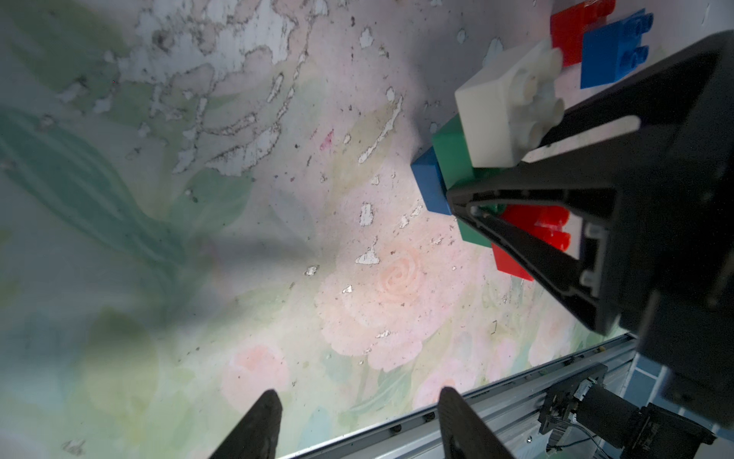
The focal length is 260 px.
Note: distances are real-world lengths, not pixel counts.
The estimated distance from the spot at (x=107, y=357) to the spot at (x=294, y=441) is 0.109 m.
The spot at (x=294, y=441) has a depth from the camera of 0.158 m.
Comparing the spot at (x=226, y=431) with the spot at (x=88, y=275), the object at greater depth is the spot at (x=226, y=431).
